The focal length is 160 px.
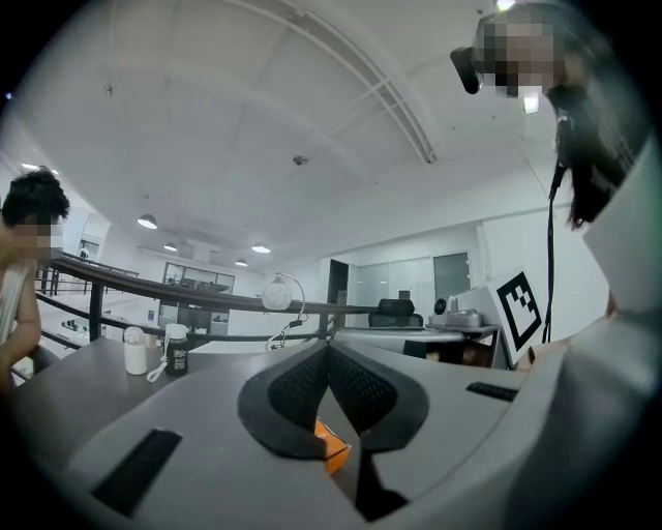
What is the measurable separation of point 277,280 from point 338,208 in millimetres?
3329

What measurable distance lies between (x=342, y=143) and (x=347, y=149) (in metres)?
0.148

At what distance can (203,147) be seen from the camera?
2061 millimetres

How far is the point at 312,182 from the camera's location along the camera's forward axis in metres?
3.208

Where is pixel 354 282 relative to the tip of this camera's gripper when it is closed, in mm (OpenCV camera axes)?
(846, 519, 5155)

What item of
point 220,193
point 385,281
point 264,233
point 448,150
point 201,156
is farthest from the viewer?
point 264,233

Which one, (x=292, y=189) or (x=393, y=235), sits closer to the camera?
(x=393, y=235)

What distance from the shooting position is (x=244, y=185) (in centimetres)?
315.6

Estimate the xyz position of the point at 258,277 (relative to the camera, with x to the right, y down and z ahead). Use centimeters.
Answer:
(-289.2, 51.0, 600.1)

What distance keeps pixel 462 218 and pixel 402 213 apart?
98.7 centimetres

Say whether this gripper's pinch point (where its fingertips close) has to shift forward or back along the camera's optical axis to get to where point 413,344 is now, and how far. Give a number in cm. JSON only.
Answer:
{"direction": "back", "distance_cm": 1.9}

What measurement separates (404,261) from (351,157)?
3050 mm

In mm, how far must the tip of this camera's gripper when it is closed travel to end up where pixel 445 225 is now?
2609

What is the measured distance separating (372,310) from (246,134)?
332.5cm

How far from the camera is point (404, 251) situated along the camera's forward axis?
13.606 feet

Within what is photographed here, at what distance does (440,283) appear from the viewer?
338.5 centimetres

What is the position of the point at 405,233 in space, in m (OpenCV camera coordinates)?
(1.277, -0.534, 2.415)

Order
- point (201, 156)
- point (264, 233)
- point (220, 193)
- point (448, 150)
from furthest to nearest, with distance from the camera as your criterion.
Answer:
point (264, 233), point (220, 193), point (201, 156), point (448, 150)

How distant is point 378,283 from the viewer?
15.286ft

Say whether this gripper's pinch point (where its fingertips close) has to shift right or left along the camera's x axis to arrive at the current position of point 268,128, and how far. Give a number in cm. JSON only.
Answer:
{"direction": "left", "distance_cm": 101.0}

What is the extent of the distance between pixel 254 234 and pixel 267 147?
3315mm

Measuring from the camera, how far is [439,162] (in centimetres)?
212.7

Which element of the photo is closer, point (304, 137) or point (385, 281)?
point (304, 137)

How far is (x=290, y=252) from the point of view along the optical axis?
15.940 feet

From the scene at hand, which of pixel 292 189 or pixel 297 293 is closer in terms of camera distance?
pixel 292 189

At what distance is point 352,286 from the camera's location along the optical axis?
5.169 meters

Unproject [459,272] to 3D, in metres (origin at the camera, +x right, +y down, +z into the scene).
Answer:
(3.116, 0.176, 3.088)
